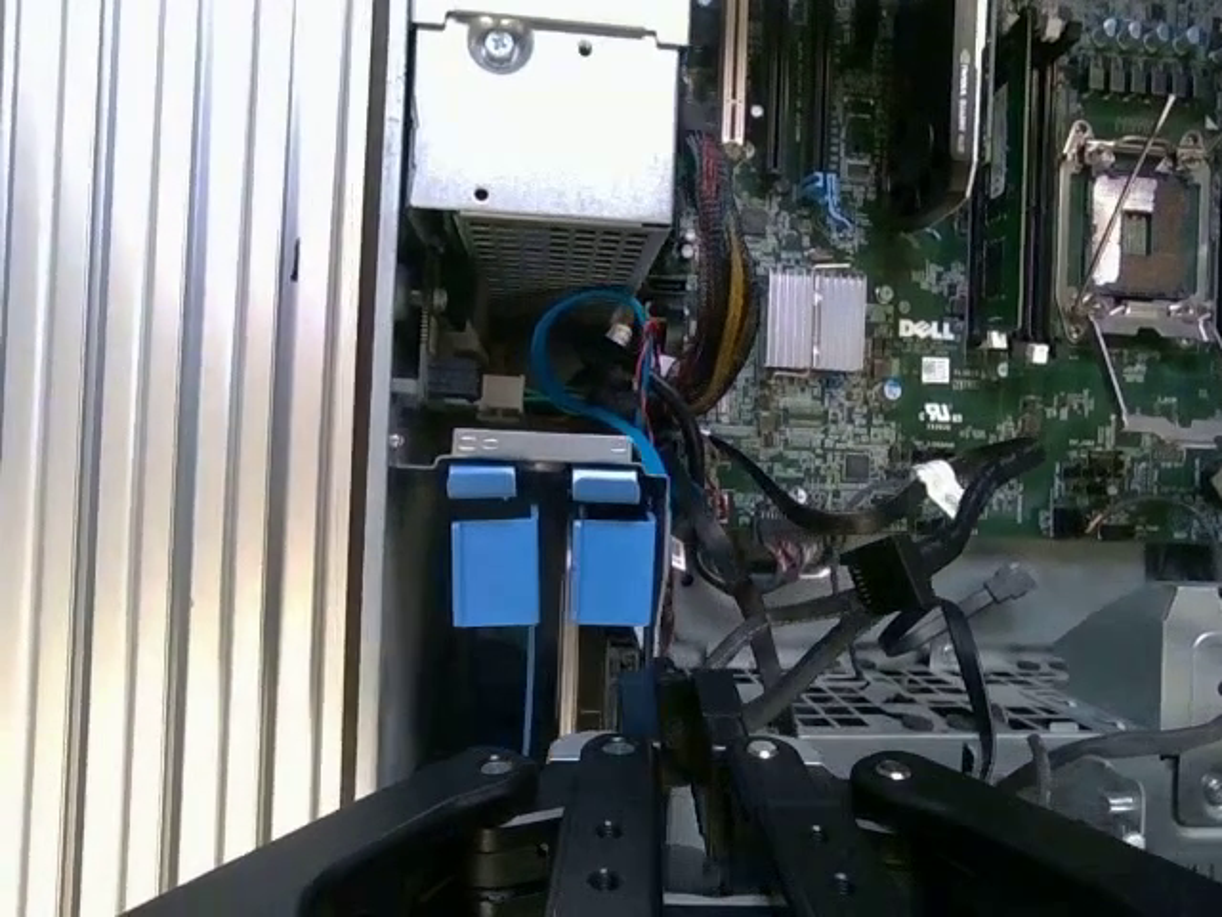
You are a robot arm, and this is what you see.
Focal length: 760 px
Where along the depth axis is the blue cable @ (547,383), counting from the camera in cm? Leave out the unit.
24.9
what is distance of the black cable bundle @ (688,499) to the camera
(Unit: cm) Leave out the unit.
22.9
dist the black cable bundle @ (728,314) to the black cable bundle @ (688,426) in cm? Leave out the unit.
3.9
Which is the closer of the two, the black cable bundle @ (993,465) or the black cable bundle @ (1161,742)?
black cable bundle @ (1161,742)
